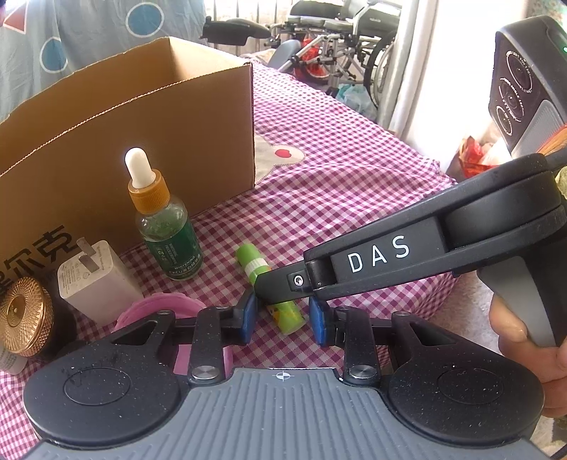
What distance separates the spot at pixel (199, 367) from the camera? It's 0.063 metres away.
How far back from the spot at pixel (151, 343) is the spot at pixel (263, 197) along the optical axis? That's about 0.147 metres.
What's the straight distance from the spot at pixel (267, 166) over to the spot at pixel (263, 197)? Approximately 0.043 metres.
